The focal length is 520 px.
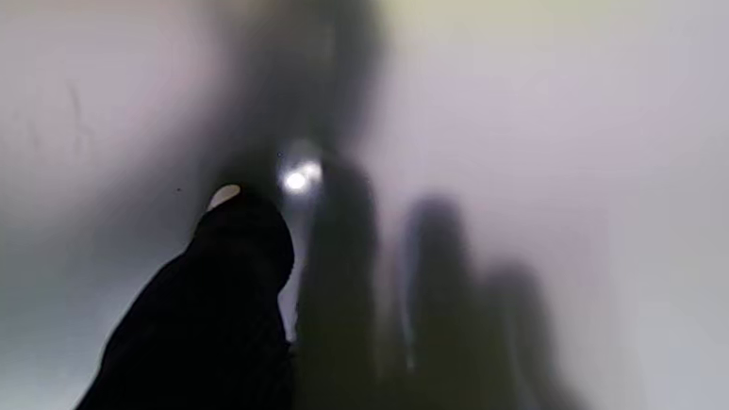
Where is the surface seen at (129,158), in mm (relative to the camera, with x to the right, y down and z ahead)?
(-67, -13, 143)

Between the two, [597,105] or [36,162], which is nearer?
[36,162]

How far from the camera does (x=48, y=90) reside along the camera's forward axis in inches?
5.31

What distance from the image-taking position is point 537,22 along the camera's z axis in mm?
152

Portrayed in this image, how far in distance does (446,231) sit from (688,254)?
0.253 ft

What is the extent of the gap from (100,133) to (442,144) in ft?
0.323

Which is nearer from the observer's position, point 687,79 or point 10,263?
point 10,263

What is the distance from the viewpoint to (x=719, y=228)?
16.8cm

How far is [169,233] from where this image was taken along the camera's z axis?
0.147m

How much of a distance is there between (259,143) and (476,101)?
0.214ft

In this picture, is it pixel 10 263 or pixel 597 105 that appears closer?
pixel 10 263

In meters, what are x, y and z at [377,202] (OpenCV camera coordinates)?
(0.004, -0.001, 0.153)

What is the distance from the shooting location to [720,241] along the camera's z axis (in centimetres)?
16.8

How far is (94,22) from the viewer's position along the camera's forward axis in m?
0.134

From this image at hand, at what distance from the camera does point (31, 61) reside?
0.133 meters

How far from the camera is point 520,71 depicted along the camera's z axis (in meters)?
0.154

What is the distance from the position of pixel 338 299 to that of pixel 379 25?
0.261ft

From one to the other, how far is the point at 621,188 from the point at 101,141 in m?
0.155

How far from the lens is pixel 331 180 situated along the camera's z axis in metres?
0.153

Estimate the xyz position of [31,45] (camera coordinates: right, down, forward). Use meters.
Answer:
(-0.090, -0.043, 0.132)

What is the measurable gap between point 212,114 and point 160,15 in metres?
0.030
